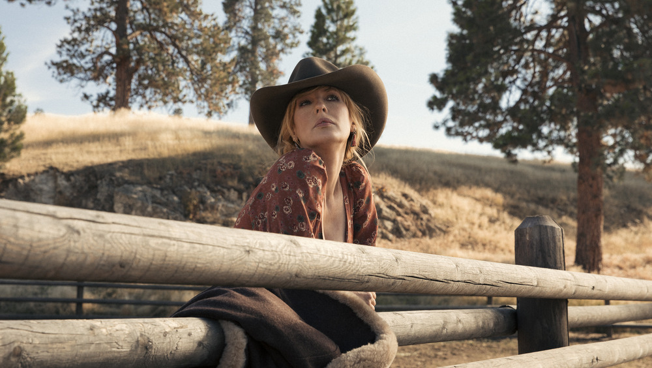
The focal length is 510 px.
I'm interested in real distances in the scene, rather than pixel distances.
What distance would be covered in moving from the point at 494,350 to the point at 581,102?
32.8ft

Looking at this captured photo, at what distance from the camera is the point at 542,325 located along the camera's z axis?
114 inches

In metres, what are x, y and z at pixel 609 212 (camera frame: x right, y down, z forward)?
(12.57, 1.26, 22.45)

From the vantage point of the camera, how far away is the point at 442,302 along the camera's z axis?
10.4 m

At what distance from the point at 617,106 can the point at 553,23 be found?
396 cm

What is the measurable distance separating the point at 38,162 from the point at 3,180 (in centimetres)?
124

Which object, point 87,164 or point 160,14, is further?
point 160,14

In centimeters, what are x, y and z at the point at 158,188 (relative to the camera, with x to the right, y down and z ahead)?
(-523, 13, 1583)

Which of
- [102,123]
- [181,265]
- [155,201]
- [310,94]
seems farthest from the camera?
[102,123]

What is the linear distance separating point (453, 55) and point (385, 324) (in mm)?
16215

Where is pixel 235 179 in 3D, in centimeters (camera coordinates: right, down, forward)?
(-303, -16, 1688)

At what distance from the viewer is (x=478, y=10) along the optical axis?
15.6 metres

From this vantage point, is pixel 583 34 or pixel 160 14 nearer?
pixel 583 34

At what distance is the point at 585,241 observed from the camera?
14734mm

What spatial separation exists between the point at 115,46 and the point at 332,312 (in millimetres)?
21803

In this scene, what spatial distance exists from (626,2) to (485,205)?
926 centimetres

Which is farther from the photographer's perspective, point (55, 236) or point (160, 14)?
point (160, 14)

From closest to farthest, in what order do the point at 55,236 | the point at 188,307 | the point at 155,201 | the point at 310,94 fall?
the point at 55,236
the point at 188,307
the point at 310,94
the point at 155,201

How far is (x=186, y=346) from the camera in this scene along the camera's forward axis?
1.40 m

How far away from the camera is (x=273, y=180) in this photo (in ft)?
6.66

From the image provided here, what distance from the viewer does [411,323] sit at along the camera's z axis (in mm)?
2184

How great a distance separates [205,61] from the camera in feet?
68.9

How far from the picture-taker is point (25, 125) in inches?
886
